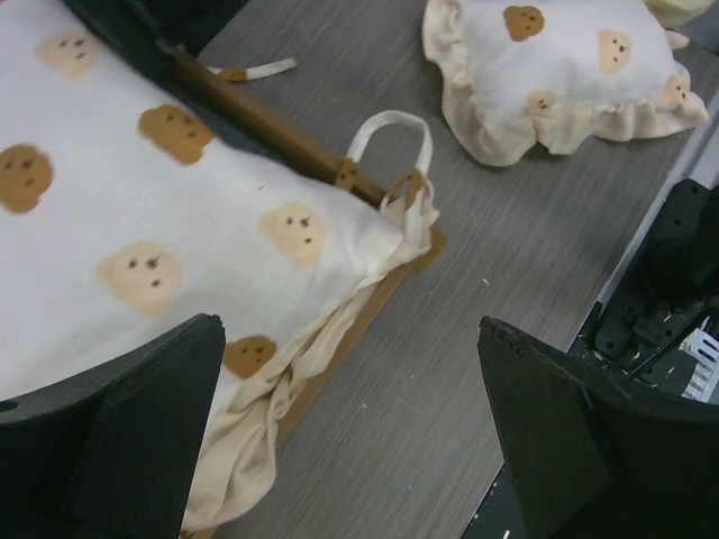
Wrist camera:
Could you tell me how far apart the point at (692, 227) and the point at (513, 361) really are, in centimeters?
41.7 cm.
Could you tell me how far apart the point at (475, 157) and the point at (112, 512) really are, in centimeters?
41.2 cm.
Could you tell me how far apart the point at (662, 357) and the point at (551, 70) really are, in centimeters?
27.7 cm.
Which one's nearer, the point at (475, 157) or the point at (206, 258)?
The point at (206, 258).
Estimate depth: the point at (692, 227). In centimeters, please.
42.0 cm.
